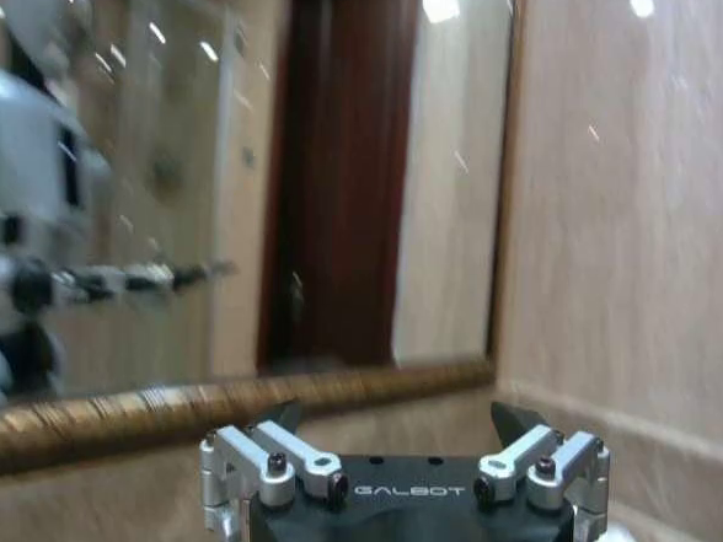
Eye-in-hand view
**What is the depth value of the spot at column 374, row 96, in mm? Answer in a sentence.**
The estimated depth of the spot at column 374, row 96 from the camera is 1304 mm.

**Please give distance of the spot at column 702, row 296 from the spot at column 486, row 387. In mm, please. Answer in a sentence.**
Measured point to point, the spot at column 702, row 296 and the spot at column 486, row 387 are 366 mm apart.

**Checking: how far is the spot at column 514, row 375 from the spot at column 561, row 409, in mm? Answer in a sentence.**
The Euclidean distance from the spot at column 514, row 375 to the spot at column 561, row 409 measures 107 mm.

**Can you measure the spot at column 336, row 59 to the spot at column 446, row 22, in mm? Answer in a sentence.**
The direct distance between the spot at column 336, row 59 and the spot at column 446, row 22 works out to 549 mm.

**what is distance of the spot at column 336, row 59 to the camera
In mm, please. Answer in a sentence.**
From the lens, the spot at column 336, row 59 is about 1487 mm away.

